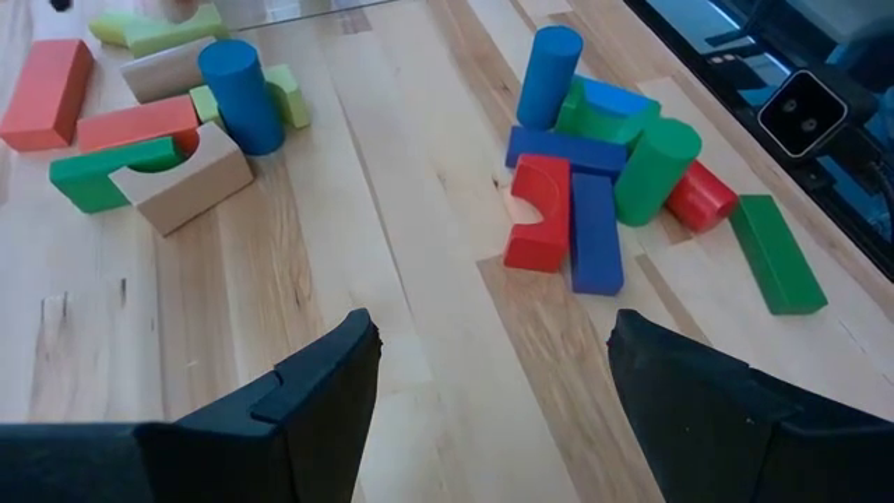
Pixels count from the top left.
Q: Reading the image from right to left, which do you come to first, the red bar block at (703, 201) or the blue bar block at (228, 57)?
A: The red bar block.
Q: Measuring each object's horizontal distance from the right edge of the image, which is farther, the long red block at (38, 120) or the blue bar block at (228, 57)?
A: The long red block.
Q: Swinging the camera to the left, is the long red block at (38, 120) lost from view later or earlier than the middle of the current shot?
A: Later.
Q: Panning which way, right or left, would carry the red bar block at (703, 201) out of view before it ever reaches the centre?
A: Left.
